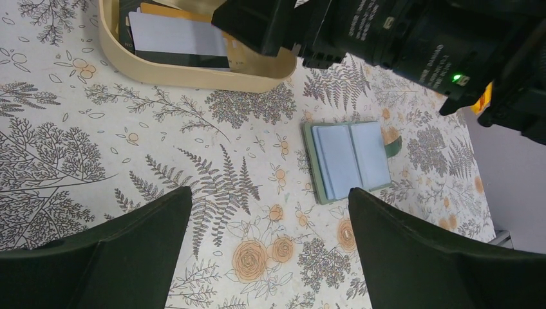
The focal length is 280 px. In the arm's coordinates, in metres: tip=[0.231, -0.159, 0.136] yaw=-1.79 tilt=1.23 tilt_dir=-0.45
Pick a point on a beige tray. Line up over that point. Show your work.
Beige tray: at (188, 77)
Going straight down, the gripper lands at: (193, 210)
Gap right in the picture ≈ -0.025 m
Gap up in the picture ≈ 0.114 m
Picture right, in the arm's axes = (cos(yaw), sin(yaw)) = (cos(-1.79), sin(-1.79)) = (-0.217, -0.976)
Picture up, in the arm's axes = (-sin(yaw), cos(yaw)) = (0.976, -0.217)
Move = gap right × picture right + gap up × picture up = -0.025 × (-0.217, -0.976) + 0.114 × (0.976, -0.217) = (0.117, 0.000) m
Target = tip + move = (0.231, -0.159) + (0.117, 0.000) = (0.348, -0.159) m
Distance to move = √(0.117² + 0.000²) = 0.117 m
Lined up before the move (within 0.02 m)? 0.117 ≥ 0.02, so no
